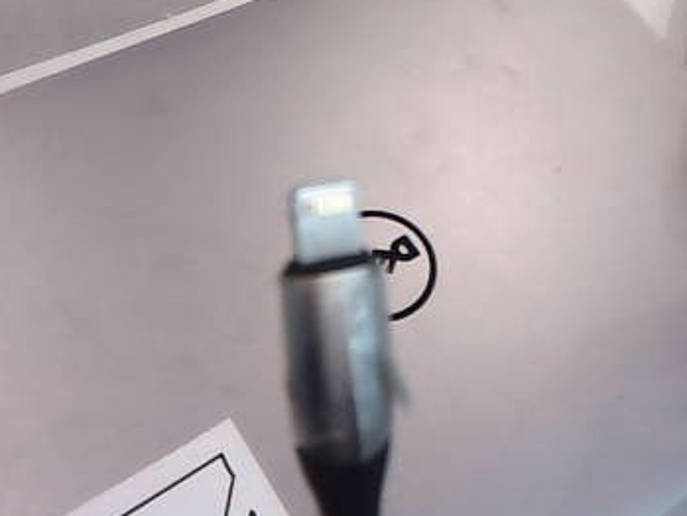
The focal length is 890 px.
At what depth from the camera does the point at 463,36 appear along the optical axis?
1.121 ft

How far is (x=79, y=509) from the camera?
0.824 feet

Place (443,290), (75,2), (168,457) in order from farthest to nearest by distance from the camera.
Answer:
(75,2)
(443,290)
(168,457)

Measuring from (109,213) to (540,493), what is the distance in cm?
15.8

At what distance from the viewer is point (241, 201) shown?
0.298 meters

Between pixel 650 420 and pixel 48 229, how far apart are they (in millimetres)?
196

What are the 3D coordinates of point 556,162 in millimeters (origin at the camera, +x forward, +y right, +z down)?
(320, 78, -35)

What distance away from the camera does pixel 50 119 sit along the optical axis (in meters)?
0.304

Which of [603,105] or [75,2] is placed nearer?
[603,105]

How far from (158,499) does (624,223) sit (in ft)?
0.582

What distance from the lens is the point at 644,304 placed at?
297 mm

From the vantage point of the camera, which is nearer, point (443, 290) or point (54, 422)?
point (54, 422)

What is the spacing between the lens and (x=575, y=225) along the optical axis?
1.010ft

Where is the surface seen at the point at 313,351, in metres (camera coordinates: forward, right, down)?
(0.090, -0.003, 0.009)

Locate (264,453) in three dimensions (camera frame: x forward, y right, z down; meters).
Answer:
(0.262, -0.022, 0.055)

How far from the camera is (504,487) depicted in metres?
0.265

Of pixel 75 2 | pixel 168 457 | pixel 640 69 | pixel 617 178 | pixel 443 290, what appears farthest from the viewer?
pixel 75 2

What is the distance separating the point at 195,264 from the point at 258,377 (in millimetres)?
42

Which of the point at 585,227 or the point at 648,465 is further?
the point at 585,227

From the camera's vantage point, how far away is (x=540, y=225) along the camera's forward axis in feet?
1.005

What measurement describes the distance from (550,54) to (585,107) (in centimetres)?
2.7

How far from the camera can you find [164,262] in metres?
0.285

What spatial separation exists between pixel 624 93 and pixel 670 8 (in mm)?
81
